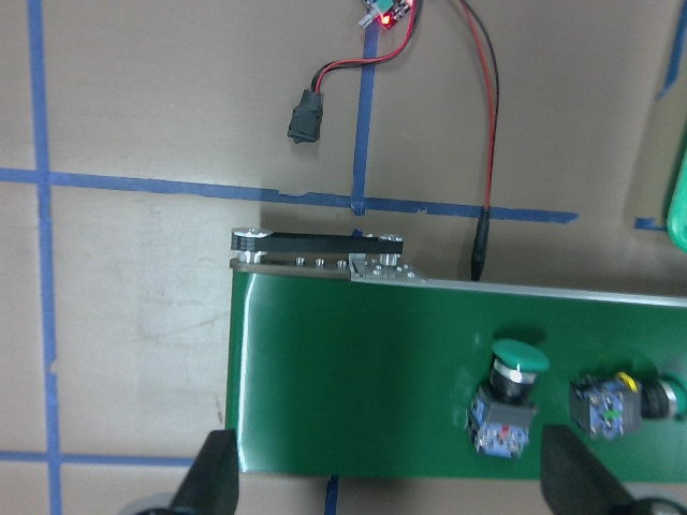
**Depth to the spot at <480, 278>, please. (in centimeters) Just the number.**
42.0

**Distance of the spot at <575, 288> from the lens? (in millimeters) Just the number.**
429

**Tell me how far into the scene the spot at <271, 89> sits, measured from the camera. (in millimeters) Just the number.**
376

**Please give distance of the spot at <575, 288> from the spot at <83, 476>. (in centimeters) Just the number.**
45.5

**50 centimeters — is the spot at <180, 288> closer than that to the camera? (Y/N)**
Y

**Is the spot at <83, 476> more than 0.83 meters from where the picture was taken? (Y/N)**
N

